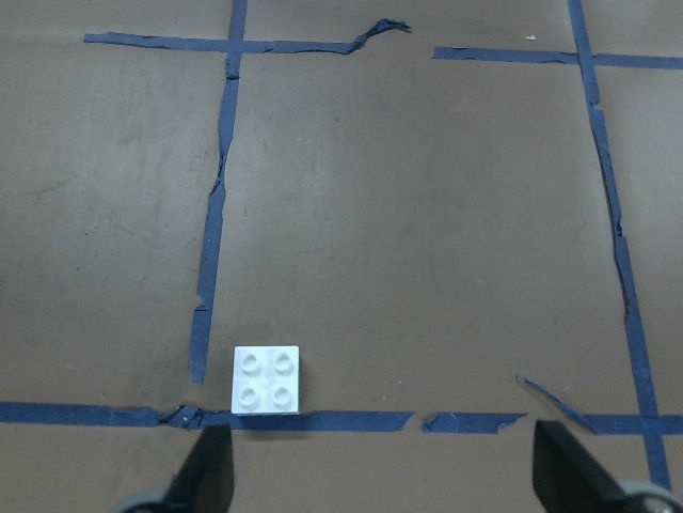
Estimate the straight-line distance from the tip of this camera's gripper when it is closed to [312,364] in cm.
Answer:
10.7

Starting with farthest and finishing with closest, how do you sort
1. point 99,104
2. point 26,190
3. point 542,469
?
point 99,104 → point 26,190 → point 542,469

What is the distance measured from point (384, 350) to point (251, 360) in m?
0.07

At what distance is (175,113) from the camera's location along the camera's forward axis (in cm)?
31.3

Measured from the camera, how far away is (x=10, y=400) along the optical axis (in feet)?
0.83

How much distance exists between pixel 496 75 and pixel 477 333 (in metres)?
0.18

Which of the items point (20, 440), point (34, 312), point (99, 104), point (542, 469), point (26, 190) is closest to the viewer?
point (542, 469)

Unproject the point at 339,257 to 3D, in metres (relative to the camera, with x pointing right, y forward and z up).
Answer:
(-0.002, 0.284, 0.000)

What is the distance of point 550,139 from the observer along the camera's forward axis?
316 millimetres

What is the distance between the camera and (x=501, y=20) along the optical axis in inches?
13.73

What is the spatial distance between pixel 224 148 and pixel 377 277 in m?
0.12

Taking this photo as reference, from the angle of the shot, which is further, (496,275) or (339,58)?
(339,58)

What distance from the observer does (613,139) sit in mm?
318

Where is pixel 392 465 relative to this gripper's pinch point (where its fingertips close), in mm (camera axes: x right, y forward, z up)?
(12, 87, -46)

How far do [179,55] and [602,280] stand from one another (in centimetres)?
30.0

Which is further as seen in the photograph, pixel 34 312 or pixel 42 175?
pixel 42 175

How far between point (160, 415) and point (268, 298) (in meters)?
0.08

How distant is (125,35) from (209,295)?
19.4cm

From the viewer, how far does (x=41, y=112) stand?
1.020 feet

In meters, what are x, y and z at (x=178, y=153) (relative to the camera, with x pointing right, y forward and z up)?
(-0.101, 0.304, 0.063)

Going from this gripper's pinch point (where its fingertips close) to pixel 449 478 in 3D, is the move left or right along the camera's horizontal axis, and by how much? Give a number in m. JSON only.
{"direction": "right", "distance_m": 0.041}

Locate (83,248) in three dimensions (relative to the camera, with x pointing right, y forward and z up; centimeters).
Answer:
(-14.7, 28.1, 0.5)

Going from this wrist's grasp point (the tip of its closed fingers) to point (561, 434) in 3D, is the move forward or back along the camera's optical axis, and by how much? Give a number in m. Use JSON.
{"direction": "back", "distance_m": 0.026}

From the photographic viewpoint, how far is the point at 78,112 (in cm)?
31.1

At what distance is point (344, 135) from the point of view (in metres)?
0.31

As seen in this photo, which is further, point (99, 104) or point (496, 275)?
point (99, 104)

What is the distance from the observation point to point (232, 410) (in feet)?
0.77
